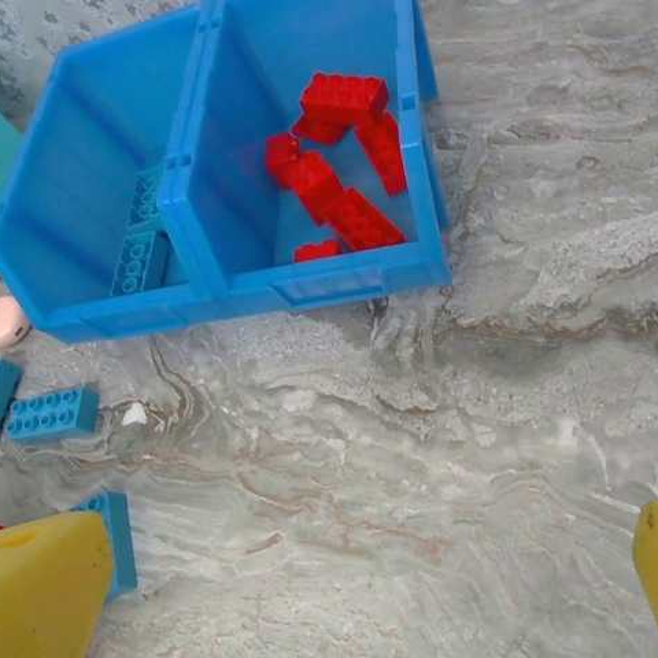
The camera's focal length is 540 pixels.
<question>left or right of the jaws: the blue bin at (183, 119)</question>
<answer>left</answer>
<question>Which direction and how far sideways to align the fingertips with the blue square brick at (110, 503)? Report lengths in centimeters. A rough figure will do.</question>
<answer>17 cm left</answer>
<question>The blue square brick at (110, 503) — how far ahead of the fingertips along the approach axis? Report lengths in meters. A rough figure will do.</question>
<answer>0.20 m</answer>
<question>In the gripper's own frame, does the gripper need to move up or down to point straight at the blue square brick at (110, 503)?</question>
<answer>down</answer>
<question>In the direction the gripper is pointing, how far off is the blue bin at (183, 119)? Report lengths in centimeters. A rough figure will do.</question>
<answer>30 cm</answer>
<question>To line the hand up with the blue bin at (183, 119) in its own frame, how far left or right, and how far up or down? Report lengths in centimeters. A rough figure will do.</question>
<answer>12 cm left / 5 cm up</answer>
